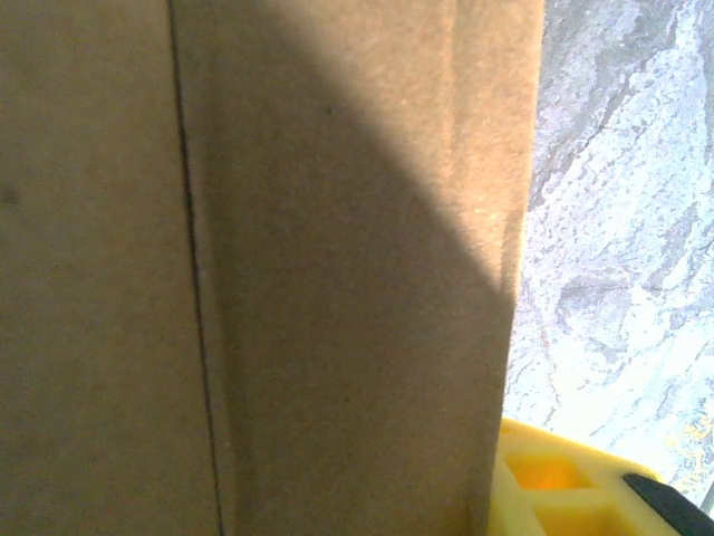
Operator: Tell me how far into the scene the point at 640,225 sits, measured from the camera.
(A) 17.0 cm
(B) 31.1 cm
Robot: A
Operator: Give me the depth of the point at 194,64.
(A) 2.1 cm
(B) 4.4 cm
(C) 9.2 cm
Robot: B
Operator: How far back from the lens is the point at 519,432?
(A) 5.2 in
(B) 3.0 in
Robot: B
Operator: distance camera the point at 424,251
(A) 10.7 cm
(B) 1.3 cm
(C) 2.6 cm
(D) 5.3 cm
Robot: D
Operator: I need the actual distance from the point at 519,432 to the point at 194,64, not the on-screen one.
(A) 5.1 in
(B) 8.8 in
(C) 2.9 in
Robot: C
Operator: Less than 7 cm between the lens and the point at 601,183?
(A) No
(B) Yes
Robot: A
